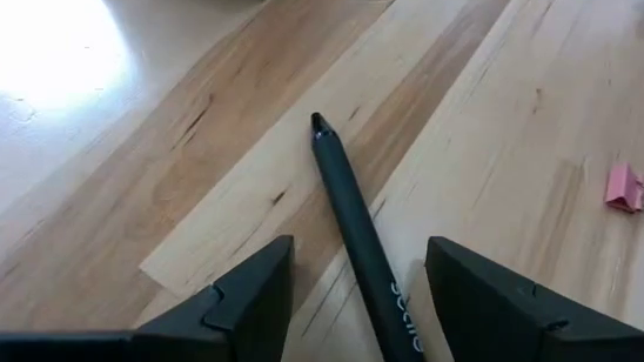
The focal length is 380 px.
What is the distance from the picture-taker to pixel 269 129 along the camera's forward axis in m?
0.134

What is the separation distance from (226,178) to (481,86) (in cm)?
10.6

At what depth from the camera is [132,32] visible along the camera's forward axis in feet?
0.505

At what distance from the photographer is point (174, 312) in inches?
2.53

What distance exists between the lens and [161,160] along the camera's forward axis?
0.125 m

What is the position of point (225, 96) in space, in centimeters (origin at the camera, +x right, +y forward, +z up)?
(-3.5, 14.0, 3.1)

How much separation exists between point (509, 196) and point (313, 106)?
0.248 ft

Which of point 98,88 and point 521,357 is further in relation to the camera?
point 98,88

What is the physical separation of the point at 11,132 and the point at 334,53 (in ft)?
0.382

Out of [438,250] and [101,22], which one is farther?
[101,22]

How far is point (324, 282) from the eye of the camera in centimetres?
10.8

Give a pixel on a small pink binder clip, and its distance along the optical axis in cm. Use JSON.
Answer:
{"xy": [625, 189], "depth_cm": 12.9}

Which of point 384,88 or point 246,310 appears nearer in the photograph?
point 246,310

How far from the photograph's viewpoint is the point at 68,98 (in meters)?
0.135

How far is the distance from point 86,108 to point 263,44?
0.227 ft

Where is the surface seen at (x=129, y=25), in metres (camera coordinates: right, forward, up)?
(-0.077, 0.156, 0.063)

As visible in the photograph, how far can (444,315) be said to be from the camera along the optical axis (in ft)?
0.306

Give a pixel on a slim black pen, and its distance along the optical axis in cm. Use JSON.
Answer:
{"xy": [359, 227], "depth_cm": 11.1}

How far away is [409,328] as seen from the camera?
10.0 centimetres
